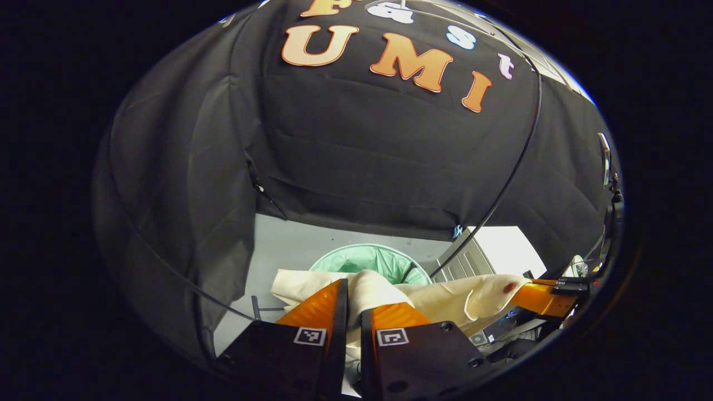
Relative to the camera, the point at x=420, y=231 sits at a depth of 1.413 m.
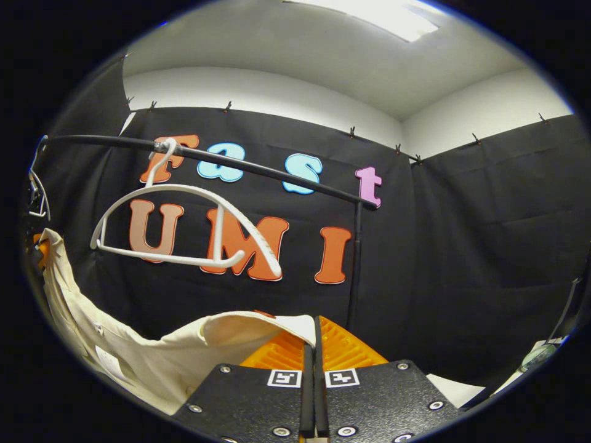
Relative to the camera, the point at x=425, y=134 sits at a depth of 1.568 m.
